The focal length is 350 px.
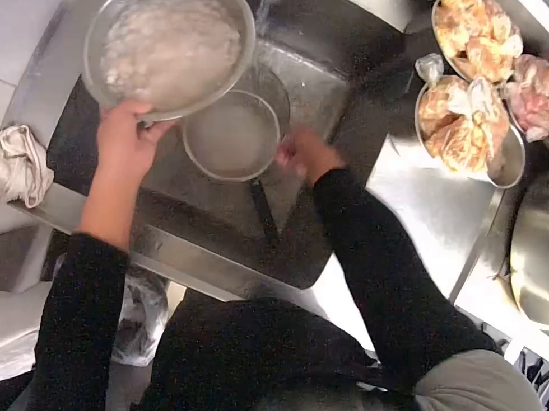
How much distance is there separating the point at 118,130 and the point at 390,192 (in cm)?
44.2

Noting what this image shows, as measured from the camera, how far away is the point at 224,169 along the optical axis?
805 millimetres

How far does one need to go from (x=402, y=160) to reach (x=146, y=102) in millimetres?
429

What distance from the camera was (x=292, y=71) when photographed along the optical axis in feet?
2.879

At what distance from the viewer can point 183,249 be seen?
21.52 inches

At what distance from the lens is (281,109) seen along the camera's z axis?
796 millimetres

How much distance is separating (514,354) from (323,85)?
0.920m

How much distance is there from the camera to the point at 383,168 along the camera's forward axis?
0.578 m

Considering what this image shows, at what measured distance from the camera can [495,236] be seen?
1.976ft

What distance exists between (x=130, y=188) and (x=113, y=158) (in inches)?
1.68

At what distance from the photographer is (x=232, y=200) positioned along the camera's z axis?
0.813 meters

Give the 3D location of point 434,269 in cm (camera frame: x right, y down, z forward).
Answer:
(30.9, 11.2, 60.3)

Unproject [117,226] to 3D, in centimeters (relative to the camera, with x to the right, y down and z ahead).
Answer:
(-18.2, 2.0, 37.4)

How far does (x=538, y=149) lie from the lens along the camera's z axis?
58.9 cm

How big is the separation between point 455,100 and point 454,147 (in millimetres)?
68

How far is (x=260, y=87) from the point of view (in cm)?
78.6

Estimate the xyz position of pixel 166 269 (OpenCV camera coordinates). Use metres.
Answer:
(-0.177, 0.103, 0.542)
